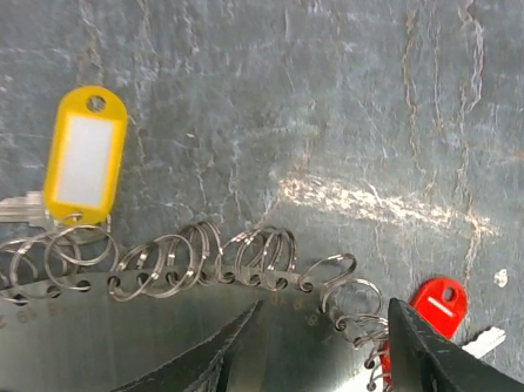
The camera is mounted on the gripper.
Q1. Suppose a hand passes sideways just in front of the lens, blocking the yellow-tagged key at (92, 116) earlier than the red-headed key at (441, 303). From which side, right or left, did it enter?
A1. left

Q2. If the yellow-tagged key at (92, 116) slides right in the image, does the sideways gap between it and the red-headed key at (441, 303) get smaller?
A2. yes

